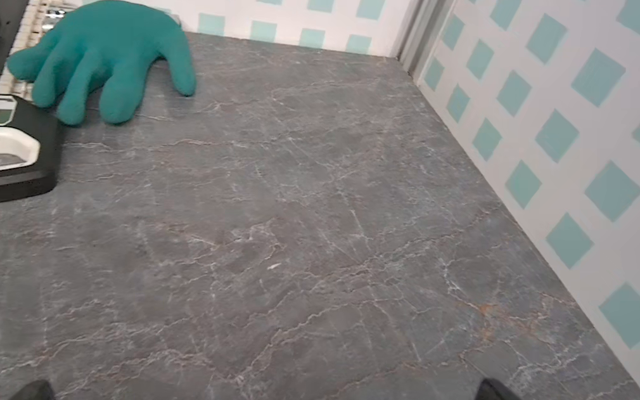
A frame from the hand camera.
<question>By what amount is point (514, 110) deeper than point (616, 7)?</question>
<answer>8.5 centimetres</answer>
<question>By what amount is point (403, 11) deeper than point (223, 316)?</question>
<answer>29.9 centimetres</answer>
<question>By what amount is point (466, 71) deeper than point (381, 179)?</question>
<answer>13.6 centimetres</answer>
<question>How far does the camera sit from point (377, 85)?</question>
<answer>44.5 centimetres</answer>
<question>Next, the distance between point (223, 316) and point (377, 85).</question>
<answer>30.4 centimetres</answer>
<question>How distant is point (514, 110) from point (403, 11)?</question>
<answer>18.3 centimetres</answer>
